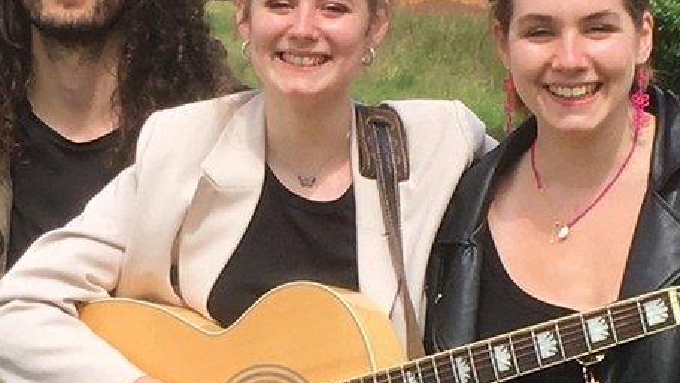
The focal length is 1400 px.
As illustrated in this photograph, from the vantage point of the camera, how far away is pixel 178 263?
9.90 feet

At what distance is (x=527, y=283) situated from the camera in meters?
2.61

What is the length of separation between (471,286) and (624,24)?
549 millimetres

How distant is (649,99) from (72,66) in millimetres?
1320

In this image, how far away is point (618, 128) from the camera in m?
2.63

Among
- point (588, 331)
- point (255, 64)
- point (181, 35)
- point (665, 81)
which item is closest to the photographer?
point (588, 331)

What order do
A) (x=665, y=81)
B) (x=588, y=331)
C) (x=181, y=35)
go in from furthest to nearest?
(x=665, y=81)
(x=181, y=35)
(x=588, y=331)

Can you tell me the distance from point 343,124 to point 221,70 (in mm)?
750

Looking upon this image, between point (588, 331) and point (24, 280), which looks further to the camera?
point (24, 280)

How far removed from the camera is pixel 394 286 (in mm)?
2751

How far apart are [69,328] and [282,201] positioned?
53 centimetres

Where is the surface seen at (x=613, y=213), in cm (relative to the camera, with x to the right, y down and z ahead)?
(50, 4, 260)

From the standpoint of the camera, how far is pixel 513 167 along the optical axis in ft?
9.22

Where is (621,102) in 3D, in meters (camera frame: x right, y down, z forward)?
(0.51, -0.16, 2.58)

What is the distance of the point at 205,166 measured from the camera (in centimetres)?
293

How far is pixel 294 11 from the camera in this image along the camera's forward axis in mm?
2789

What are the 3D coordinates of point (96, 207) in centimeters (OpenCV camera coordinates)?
(-53, 4, 301)

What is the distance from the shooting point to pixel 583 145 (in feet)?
8.62

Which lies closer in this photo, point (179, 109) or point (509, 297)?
point (509, 297)

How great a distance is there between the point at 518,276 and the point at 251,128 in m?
0.69

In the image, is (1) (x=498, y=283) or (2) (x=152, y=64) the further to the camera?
(2) (x=152, y=64)

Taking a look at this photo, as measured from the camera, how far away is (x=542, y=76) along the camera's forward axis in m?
2.55

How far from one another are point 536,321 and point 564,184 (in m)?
0.28
